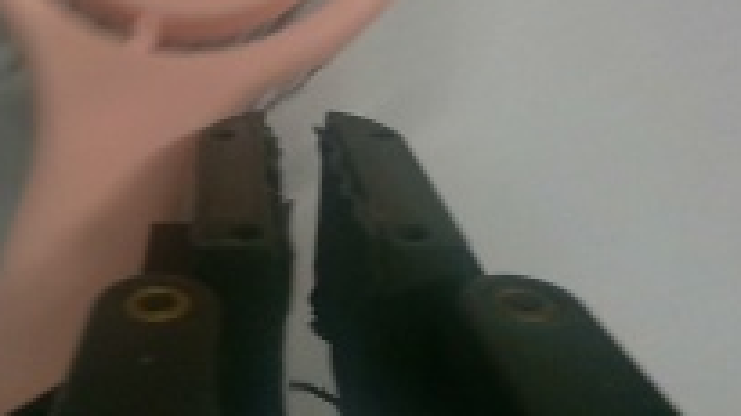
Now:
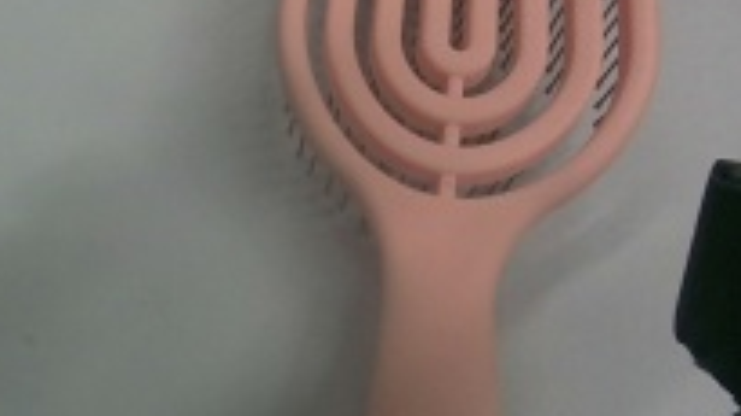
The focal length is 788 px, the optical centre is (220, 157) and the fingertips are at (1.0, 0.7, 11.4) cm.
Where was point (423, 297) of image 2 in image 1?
[83, 177]
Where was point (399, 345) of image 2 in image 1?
[36, 237]
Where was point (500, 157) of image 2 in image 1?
out of view
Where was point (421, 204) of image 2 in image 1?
[102, 53]
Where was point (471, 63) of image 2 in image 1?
out of view
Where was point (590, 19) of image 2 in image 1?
out of view
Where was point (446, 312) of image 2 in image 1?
[112, 198]
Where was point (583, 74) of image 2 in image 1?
out of view
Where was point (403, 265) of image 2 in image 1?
[61, 133]
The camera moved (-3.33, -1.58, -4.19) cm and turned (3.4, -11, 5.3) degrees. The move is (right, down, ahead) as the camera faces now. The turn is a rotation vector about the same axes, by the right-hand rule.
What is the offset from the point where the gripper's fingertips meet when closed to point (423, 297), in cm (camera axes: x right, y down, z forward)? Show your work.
Same point in image 1: (83, 177)
Lens distortion: small
Without the rotation = (83, 177) rotated by (-3.4, 11, -5.3) degrees = (240, 229)
Shift in x = 240 - 423 = -183 px
Pixels from centre = 240 - 220 = 20 px
Depth = (focal length * move right - pixels from centre * move ahead) / shift = (788 * (-3.33) - 20 * (-4.19)) / (-183) = (-2624.04 - (-83.8)) / (-183) = -2540.24 / (-183) = 13.9 cm
Right of the camera = (x - centre x) * depth / focal length = (423 - 220) * 13.9 / 788 = 3.6 cm
Down from the camera = (y - centre y) * depth / focal length = (297 - 157) * 13.9 / 788 = 2.5 cm
Offset = (right, down, depth) - fingertips = (3.6, 2.5, 13.9) - (1.0, 0.7, 11.4) = (2.6, 1.8, 2.5) cm
Between the fingers? no
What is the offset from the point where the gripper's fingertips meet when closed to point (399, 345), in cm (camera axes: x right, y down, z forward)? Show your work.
Same point in image 1: (36, 237)
Lens distortion: small
Without the rotation = (36, 237) rotated by (-3.4, 11, -5.3) degrees = (200, 292)
Shift in x = 200 - 399 = -199 px
Pixels from centre = 200 - 220 = -20 px
Depth = (focal length * move right - pixels from centre * move ahead) / shift = (788 * (-3.33) - (-20) * (-4.19)) / (-199) = (-2624.04 - 83.8) / (-199) = -2707.84 / (-199) = 13.6 cm
Right of the camera = (x - centre x) * depth / focal length = (399 - 220) * 13.6 / 788 = 3.1 cm
Down from the camera = (y - centre y) * depth / focal length = (345 - 157) * 13.6 / 788 = 3.2 cm
Offset = (right, down, depth) - fingertips = (3.1, 3.2, 13.6) - (1.0, 0.7, 11.4) = (2.1, 2.5, 2.2) cm
Between the fingers? no
